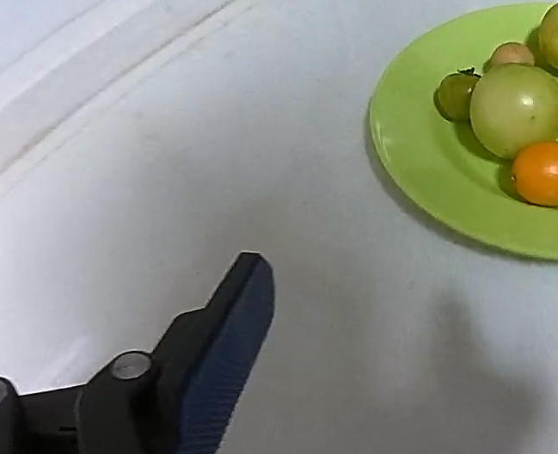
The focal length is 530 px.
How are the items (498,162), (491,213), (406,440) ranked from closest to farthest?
(406,440), (491,213), (498,162)

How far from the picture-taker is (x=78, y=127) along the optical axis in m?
0.40

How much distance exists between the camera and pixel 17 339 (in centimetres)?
27.7

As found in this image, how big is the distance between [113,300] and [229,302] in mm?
193

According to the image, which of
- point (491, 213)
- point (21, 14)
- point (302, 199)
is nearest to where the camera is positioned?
point (491, 213)

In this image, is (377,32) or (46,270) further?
(377,32)

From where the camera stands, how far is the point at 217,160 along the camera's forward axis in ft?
1.07

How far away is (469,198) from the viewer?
23.7 centimetres

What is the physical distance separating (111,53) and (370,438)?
357 mm

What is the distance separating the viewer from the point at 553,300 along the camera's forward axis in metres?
0.21

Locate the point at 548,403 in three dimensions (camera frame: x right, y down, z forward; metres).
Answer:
(0.099, 0.074, 0.181)

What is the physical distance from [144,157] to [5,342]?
0.504 ft

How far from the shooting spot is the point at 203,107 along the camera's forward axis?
0.37 m

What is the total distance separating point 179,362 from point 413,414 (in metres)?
0.14

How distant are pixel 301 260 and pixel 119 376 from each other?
0.18 m

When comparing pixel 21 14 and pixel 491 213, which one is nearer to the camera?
pixel 491 213

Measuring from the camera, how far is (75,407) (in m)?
0.08

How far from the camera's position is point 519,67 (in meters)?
0.23

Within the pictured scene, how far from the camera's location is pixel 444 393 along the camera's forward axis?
0.20 meters

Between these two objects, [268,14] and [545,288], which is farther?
[268,14]

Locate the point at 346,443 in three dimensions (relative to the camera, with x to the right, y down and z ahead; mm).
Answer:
(22, 87, 199)

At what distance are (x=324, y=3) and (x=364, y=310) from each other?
30.2 cm

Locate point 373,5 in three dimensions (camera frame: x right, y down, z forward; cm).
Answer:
(7.4, -18.3, 40.6)
